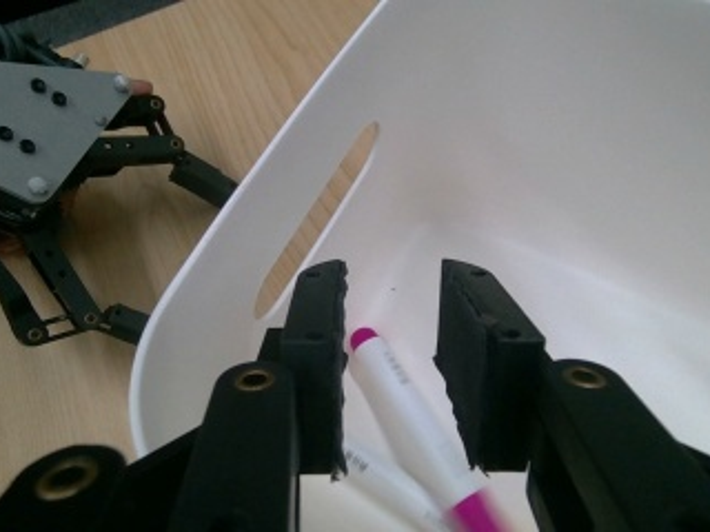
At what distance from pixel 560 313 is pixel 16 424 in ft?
0.931

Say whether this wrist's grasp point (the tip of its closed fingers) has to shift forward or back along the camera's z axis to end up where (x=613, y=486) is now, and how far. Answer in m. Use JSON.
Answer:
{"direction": "back", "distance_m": 0.062}

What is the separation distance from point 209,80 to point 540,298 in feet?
0.836

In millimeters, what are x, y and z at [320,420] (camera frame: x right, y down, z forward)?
(-5, 23, 73)

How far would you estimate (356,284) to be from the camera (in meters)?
0.237

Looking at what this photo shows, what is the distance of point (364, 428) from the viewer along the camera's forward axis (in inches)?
9.14

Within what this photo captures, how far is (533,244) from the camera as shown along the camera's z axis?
262mm

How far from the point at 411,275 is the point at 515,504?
0.118 metres

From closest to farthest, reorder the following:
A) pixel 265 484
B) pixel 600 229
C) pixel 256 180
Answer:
pixel 265 484
pixel 256 180
pixel 600 229

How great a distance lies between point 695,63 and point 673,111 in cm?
2.0

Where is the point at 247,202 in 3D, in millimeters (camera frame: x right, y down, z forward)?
(-26, -16, 119)

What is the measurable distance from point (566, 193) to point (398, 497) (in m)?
0.161

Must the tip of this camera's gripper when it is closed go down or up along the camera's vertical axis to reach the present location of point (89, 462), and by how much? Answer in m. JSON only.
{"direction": "down", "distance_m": 0.017}

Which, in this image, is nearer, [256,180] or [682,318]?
[256,180]

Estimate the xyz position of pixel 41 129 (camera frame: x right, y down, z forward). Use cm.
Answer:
(-10.7, -4.6, 16.2)

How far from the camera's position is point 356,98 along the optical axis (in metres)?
0.150

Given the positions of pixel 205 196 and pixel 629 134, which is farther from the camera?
pixel 205 196

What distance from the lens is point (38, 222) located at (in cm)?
20.5

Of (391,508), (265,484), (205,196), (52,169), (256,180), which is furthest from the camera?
(205,196)

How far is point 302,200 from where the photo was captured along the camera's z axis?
14.6cm

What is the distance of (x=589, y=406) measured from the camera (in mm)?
62

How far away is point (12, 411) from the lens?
242 millimetres

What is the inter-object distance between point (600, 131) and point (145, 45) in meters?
0.308

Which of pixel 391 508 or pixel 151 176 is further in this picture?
pixel 151 176

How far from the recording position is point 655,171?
192 millimetres

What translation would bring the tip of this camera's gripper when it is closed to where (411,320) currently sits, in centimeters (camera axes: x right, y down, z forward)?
(2.1, 2.2, 13.8)

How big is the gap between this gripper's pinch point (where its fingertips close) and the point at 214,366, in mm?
56
